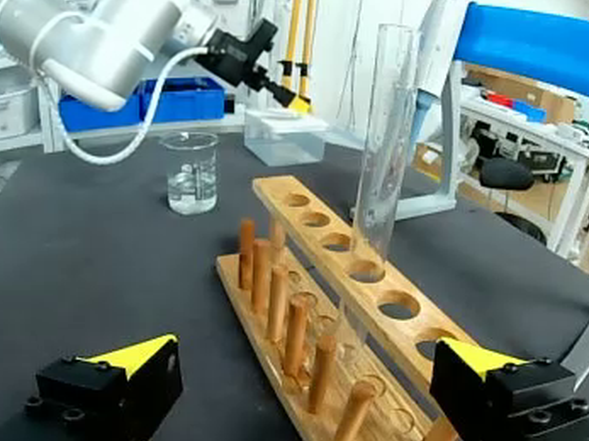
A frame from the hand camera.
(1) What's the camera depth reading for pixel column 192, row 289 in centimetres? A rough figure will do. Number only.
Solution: 29
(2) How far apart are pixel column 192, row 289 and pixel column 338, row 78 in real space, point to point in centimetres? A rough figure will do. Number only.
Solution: 253
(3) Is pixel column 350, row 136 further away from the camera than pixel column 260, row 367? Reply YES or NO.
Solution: YES.
